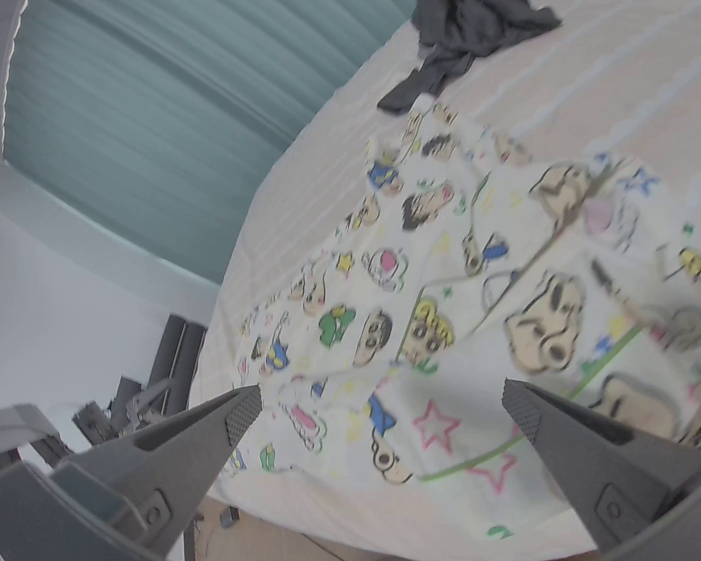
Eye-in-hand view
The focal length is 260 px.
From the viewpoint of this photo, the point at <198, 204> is 181.8 cm away.
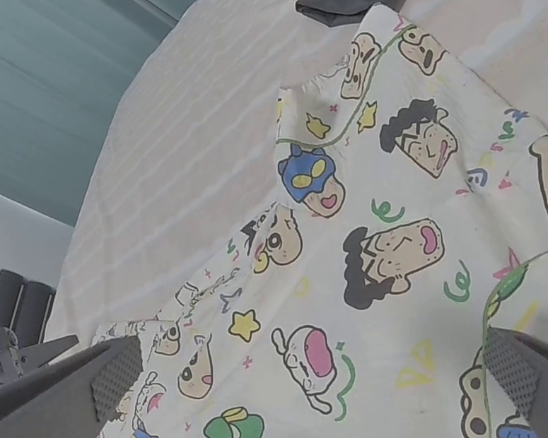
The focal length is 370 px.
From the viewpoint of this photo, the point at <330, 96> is 27.1 cm away.
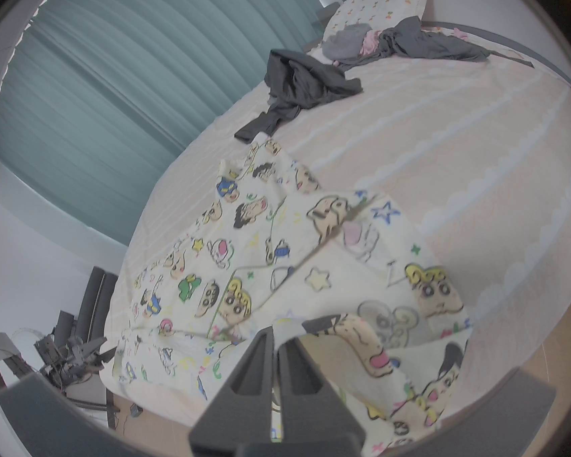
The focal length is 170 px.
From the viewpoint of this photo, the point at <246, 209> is 25.7 cm away.
